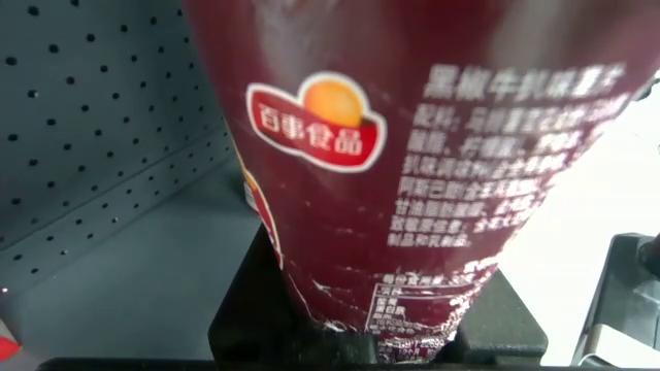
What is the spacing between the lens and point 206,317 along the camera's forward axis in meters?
0.296

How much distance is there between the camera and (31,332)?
0.266m

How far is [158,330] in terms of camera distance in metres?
0.283

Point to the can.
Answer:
(414, 155)

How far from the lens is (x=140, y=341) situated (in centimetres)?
27.5

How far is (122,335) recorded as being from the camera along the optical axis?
276 millimetres

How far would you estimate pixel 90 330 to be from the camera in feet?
0.900

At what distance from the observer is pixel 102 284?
0.301m
